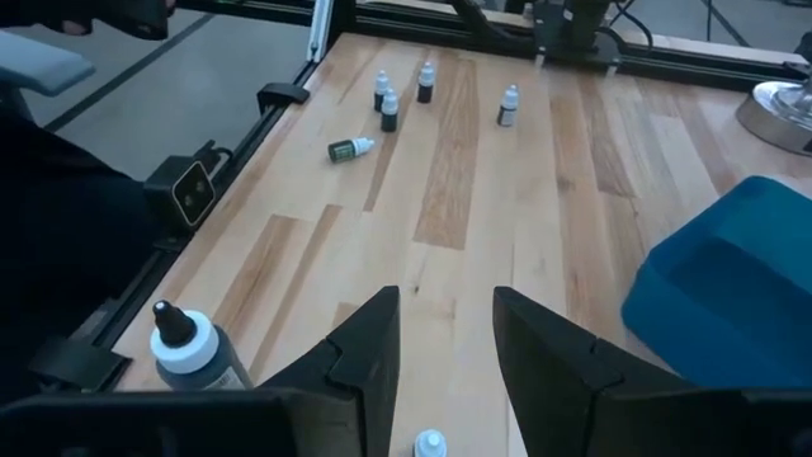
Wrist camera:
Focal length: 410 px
To grasp the dark nozzle at <175, 325>, the jaws have to slide left.
Aligning the claw with the larger bottle in the gripper frame takes 11.0 cm left and 7.3 cm down.
In this image, the depth of the dark nozzle at <175, 325> is roughly 18.4 cm.
In the tool frame, the dark nozzle at <175, 325>'s up/down displacement from the approach line is 4.8 cm down.
